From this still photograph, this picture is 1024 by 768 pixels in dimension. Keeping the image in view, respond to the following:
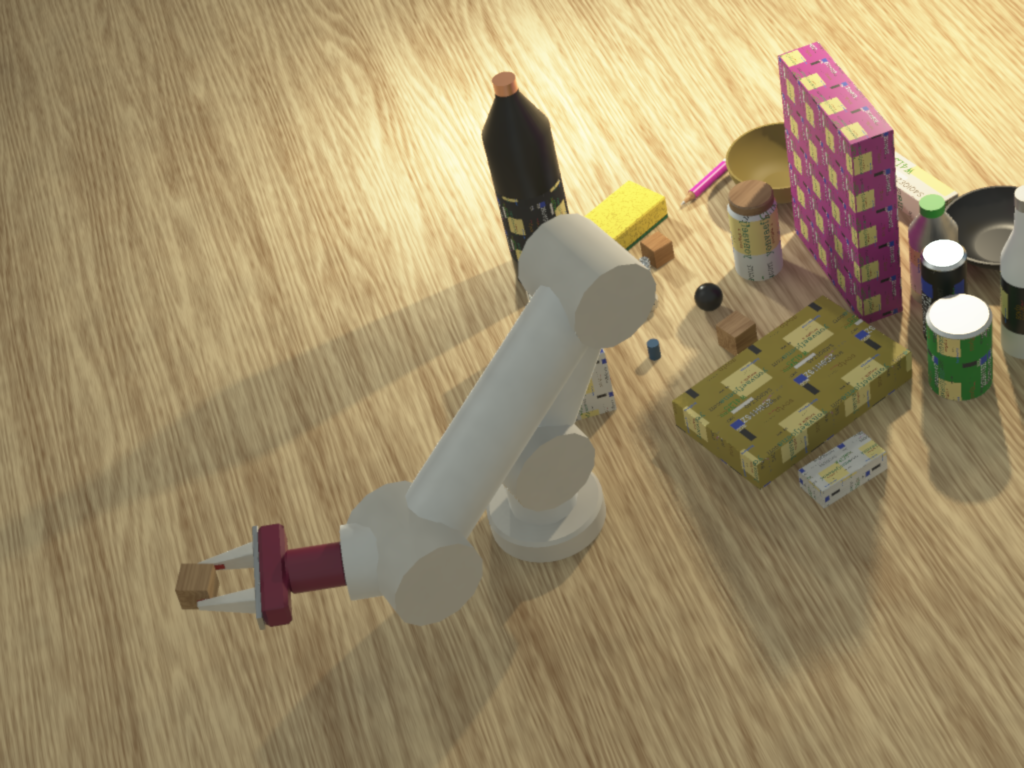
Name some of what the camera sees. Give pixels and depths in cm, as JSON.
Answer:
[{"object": "bottle", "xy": [521, 164], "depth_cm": 226.0}, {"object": "sponge", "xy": [630, 214], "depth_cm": 242.5}]

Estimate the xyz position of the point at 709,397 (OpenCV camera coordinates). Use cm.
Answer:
(23.4, 1.6, 214.7)

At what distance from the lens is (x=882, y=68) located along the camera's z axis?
2.606 meters

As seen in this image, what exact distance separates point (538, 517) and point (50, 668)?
59.4 cm

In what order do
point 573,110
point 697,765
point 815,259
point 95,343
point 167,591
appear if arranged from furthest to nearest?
point 573,110 > point 95,343 > point 815,259 > point 167,591 > point 697,765

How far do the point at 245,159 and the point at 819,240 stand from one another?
3.027 ft

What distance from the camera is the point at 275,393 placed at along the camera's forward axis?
7.746 feet

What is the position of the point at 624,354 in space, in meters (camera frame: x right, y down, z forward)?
(0.142, -0.037, 2.290)

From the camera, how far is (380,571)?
1.839 m

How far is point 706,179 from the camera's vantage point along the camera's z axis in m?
2.482

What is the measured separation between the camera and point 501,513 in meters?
2.092

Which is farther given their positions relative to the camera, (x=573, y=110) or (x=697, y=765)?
(x=573, y=110)

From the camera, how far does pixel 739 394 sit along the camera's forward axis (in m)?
2.141

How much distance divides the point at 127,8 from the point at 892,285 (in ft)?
5.054

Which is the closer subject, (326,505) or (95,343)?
(326,505)

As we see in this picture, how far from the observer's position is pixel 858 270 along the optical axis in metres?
2.186

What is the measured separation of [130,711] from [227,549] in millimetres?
240

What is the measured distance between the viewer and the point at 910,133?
8.175ft
